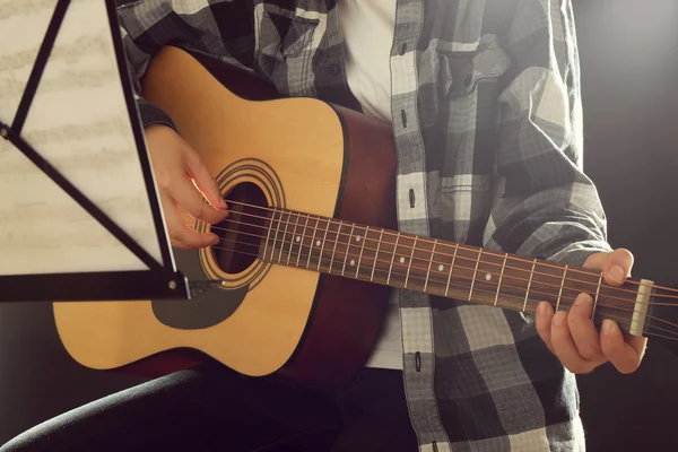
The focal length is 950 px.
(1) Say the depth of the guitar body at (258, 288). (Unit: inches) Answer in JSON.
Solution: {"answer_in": 44.4}
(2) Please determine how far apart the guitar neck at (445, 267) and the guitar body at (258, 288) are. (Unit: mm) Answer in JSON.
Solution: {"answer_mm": 255}
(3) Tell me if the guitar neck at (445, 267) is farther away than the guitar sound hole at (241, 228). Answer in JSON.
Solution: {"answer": false}
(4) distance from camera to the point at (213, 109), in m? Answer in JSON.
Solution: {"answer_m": 1.253}
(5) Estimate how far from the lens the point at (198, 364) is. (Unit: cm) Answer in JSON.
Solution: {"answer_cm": 120.8}
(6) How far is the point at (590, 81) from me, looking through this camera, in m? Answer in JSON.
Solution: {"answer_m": 1.313}
